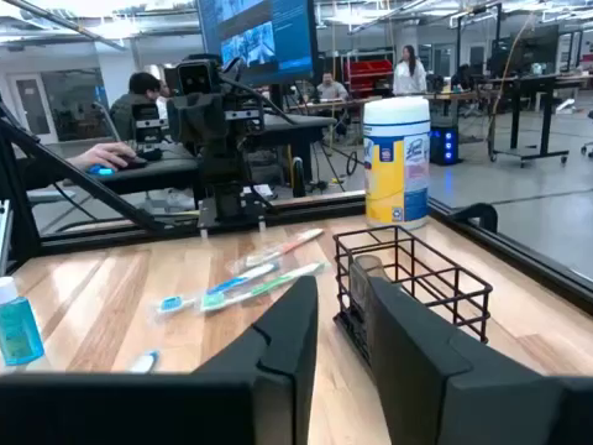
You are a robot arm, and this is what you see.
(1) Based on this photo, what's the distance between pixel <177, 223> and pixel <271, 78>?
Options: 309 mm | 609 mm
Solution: 609 mm
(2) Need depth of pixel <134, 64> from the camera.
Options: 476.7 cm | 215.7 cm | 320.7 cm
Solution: 476.7 cm
